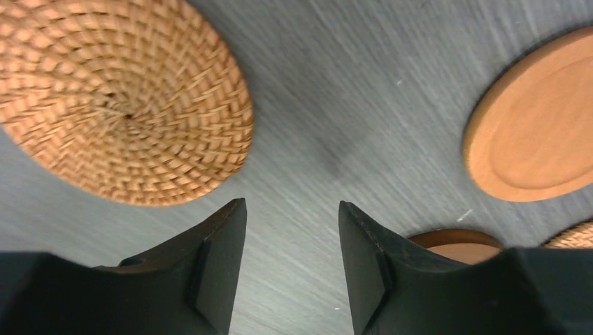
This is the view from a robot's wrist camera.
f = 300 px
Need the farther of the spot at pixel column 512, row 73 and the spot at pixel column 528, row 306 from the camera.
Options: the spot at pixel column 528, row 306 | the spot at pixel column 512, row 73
the spot at pixel column 512, row 73
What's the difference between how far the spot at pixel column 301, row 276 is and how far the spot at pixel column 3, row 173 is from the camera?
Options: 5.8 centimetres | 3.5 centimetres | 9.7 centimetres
5.8 centimetres
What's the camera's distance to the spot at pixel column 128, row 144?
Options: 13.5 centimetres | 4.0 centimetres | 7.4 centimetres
13.5 centimetres
